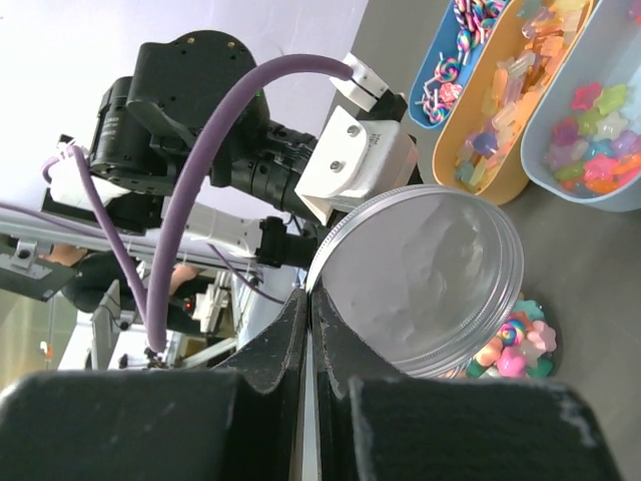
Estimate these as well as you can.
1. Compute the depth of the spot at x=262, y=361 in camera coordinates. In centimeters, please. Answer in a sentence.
The estimated depth of the spot at x=262, y=361 from the camera is 8.2 centimeters.
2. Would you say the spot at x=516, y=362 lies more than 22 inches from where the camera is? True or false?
False
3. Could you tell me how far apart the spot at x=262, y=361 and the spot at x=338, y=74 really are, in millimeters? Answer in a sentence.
In the real scene, the spot at x=262, y=361 and the spot at x=338, y=74 are separated by 134 millimeters, point to point.
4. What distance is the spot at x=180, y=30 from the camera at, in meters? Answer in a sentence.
From where the picture was taken, the spot at x=180, y=30 is about 0.803 meters away.
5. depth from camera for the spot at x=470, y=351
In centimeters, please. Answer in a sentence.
The distance from the camera to the spot at x=470, y=351 is 16.8 centimeters.
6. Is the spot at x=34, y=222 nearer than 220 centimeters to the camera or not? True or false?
True
